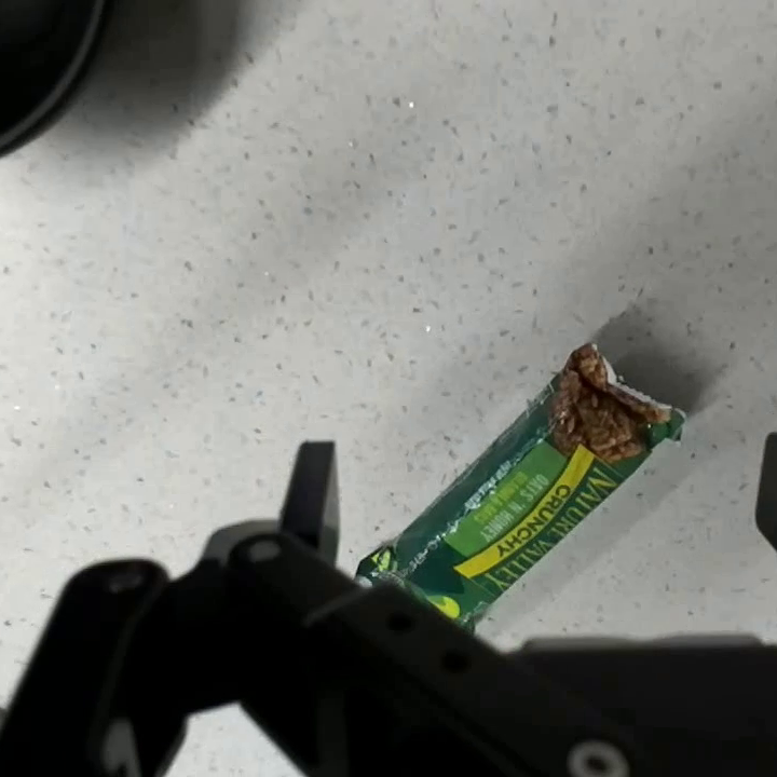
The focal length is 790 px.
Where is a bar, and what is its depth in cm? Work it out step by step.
Position in the image: (518, 507)
Edges: (481, 454), (564, 538)
Apparent span = sqrt((564 - 481)**2 + (538 - 454)**2) = 118 px
True span ~ 4.0 cm
Depth = focal length * true span / apparent span = 790 * 4.0 / 118 = 26.8 cm
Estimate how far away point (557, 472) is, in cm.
26.1
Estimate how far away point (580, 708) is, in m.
0.078
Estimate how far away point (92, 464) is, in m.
0.291
